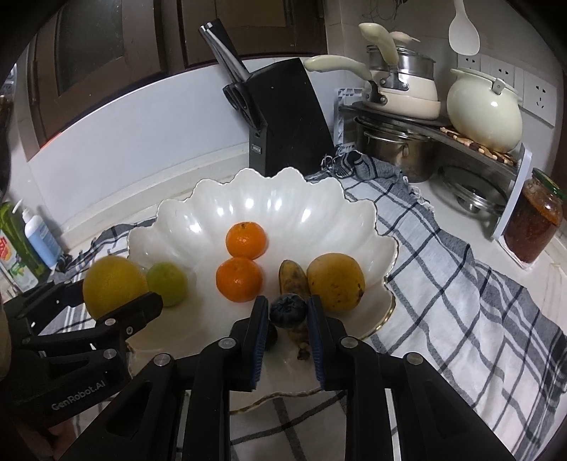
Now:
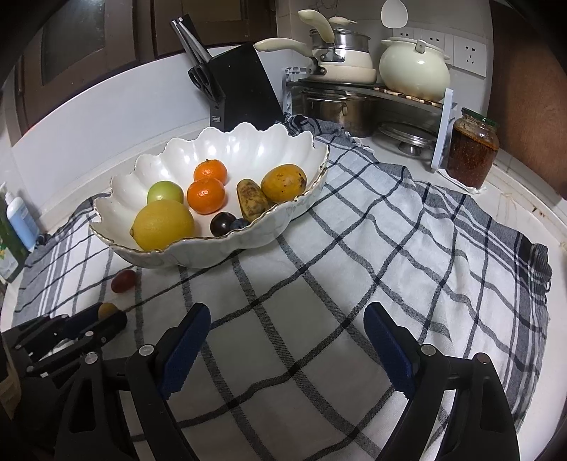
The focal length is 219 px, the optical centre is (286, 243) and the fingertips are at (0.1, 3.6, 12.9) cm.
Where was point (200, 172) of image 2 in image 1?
[233, 239]
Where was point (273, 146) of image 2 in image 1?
[323, 210]
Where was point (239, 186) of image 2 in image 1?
[282, 275]
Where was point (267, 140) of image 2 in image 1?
[317, 201]
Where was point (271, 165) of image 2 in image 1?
[319, 235]
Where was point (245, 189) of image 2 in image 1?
[290, 285]
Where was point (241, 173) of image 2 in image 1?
[283, 238]
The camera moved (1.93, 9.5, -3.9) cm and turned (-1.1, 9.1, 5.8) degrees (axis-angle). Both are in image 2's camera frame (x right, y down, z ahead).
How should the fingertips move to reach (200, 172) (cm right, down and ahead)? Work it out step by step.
Match in image 1: (233, 239)
Lens distortion: too large to triangulate
Depth: about 26.7 cm
Right of the camera: about -11.6 cm
Down from the camera: about -9.6 cm
From the fingertips = (right, down, depth) - fingertips = (-11.6, -9.6, 26.7) - (0.1, 3.6, 12.9) = (-11.7, -13.2, 13.8) cm
Between the fingers? no
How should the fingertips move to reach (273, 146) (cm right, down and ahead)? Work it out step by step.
Match in image 1: (323, 210)
Lens distortion: too large to triangulate
Depth: about 30.6 cm
Right of the camera: about -2.0 cm
Down from the camera: about -14.6 cm
From the fingertips = (right, down, depth) - fingertips = (-2.0, -14.6, 30.6) - (0.1, 3.6, 12.9) = (-2.1, -18.2, 17.7) cm
Between the fingers? no
